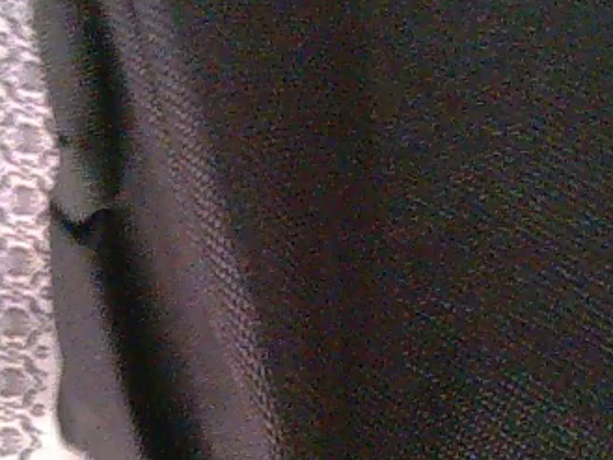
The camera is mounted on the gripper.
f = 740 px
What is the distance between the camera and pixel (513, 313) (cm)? 11.7 cm
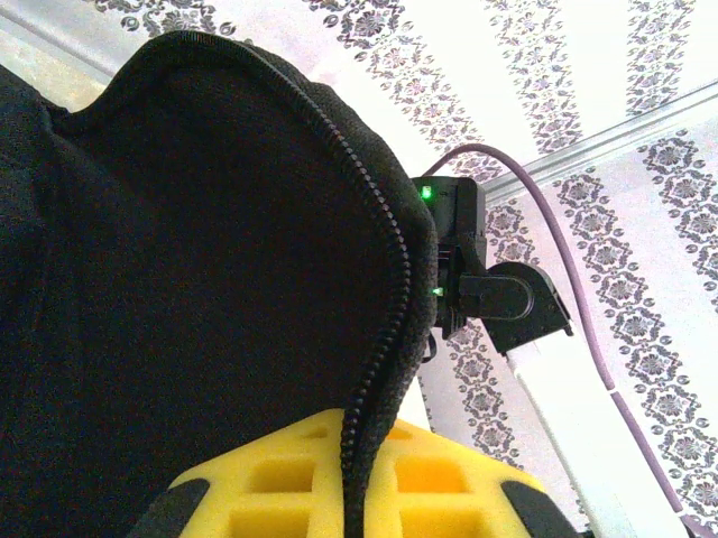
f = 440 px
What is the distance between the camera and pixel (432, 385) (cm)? 82.3 cm
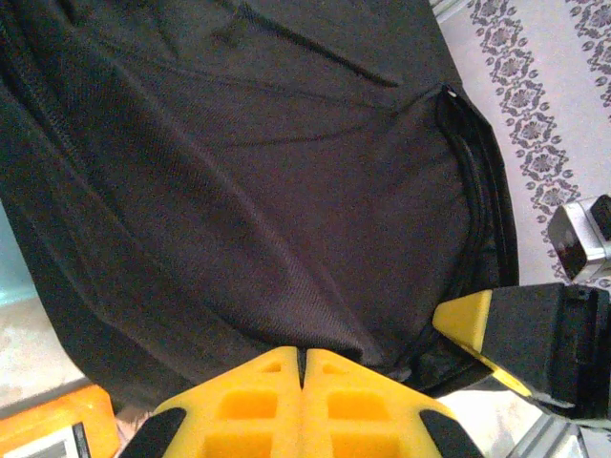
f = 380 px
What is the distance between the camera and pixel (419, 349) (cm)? 22.9 cm
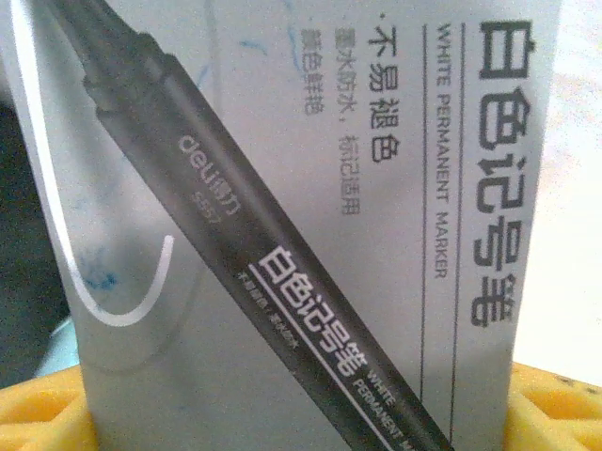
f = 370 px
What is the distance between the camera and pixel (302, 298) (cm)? 5.6 cm
